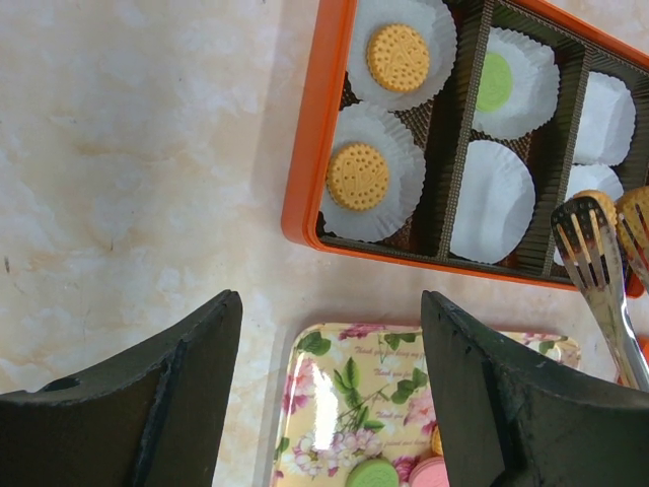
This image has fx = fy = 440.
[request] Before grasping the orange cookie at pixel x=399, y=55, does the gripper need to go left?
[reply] No.
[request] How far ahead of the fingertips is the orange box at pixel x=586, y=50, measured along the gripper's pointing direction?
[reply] 0.258 metres.
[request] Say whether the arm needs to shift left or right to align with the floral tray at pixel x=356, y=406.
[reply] Right.
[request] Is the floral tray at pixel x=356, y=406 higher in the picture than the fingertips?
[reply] No.
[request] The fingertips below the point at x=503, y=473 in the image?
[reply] No.
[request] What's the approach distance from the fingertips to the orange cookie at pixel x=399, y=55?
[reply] 0.227 metres.
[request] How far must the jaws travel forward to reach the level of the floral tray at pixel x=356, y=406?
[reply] 0.043 metres.
